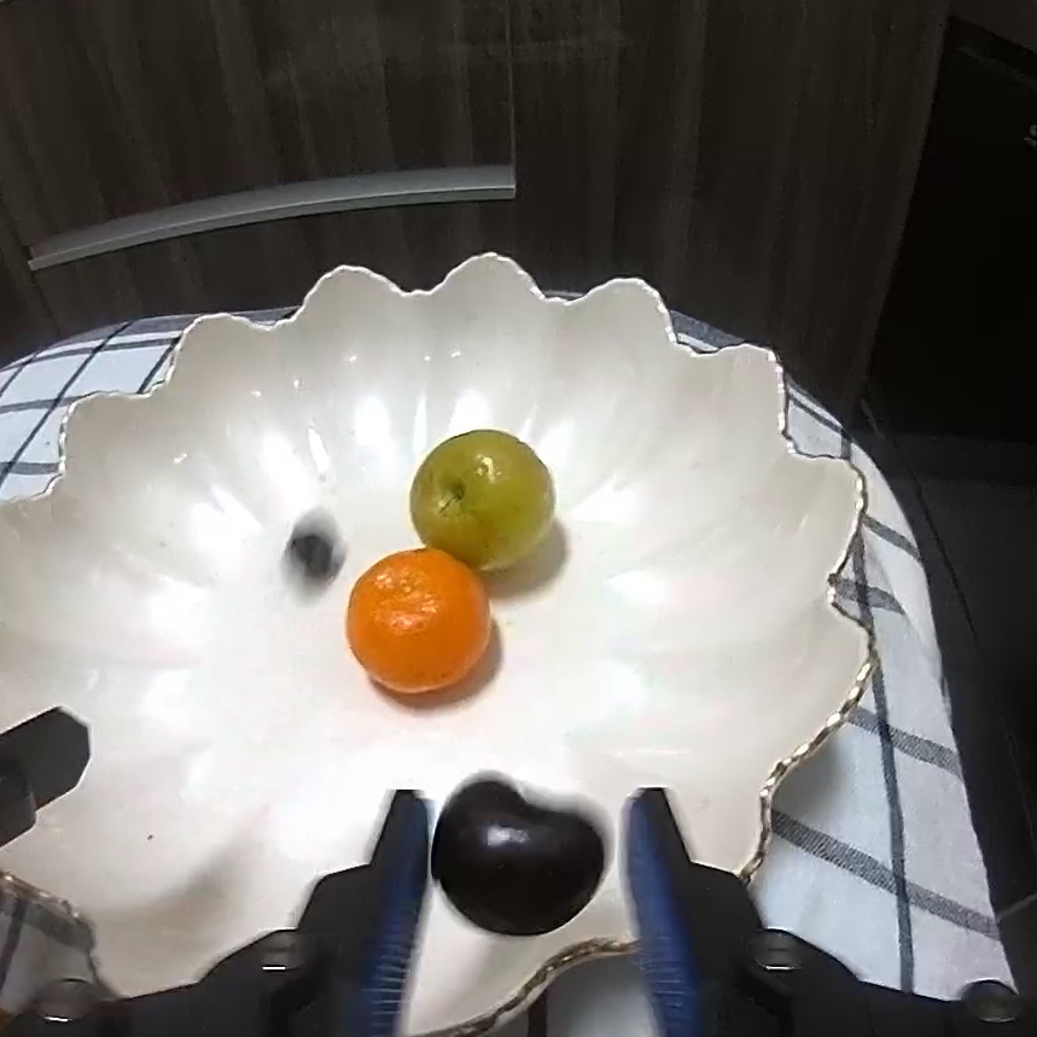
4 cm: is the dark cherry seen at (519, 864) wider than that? no
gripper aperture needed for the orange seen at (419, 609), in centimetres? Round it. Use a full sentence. From the image, the width of the orange seen at (419, 609) is estimated at 4 cm.
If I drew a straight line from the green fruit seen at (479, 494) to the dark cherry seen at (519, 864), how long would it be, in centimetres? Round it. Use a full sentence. A string stretched from the green fruit seen at (479, 494) to the dark cherry seen at (519, 864) would measure 15 cm.
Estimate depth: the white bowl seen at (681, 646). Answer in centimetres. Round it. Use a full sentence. Looking through the camera, the white bowl seen at (681, 646) is about 23 cm away.
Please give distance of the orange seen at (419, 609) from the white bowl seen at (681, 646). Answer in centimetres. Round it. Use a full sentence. The vector from the orange seen at (419, 609) to the white bowl seen at (681, 646) has a length of 8 cm.
